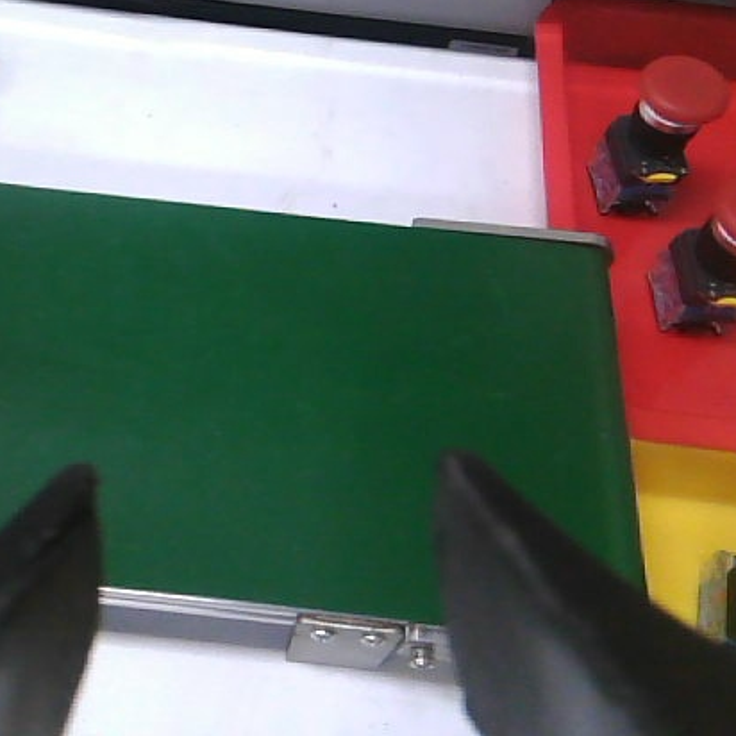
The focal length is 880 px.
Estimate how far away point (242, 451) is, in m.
0.293
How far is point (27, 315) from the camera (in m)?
0.316
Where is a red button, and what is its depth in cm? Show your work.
Position in the image: (683, 88)
Endpoints: (640, 90), (727, 90)
Apparent span = 727 − 640 = 87 px
Physical span ≈ 3.6 cm
Distance from the camera = focal length × physical span / apparent span = 880 × 3.6 / 87 = 36.4 cm
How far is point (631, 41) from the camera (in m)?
0.466
